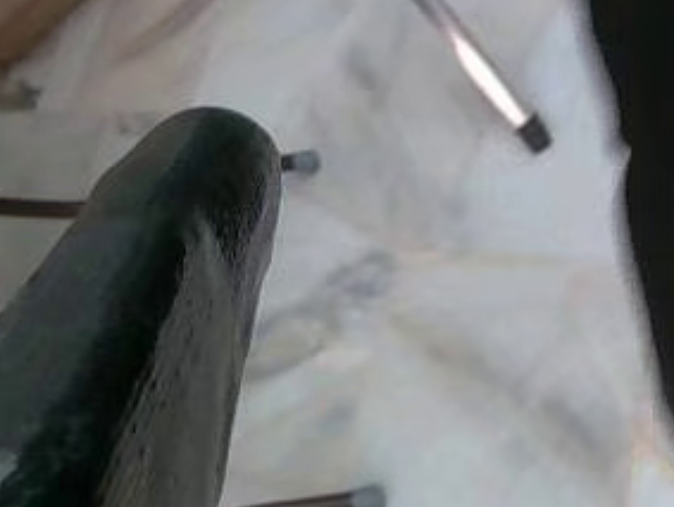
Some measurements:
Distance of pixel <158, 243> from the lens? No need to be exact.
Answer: roughly 7 cm
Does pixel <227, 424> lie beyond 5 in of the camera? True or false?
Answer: false
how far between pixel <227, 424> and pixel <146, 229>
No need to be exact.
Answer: roughly 2 cm
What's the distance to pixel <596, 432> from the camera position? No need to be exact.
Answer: roughly 78 cm
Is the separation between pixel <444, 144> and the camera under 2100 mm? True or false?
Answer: true
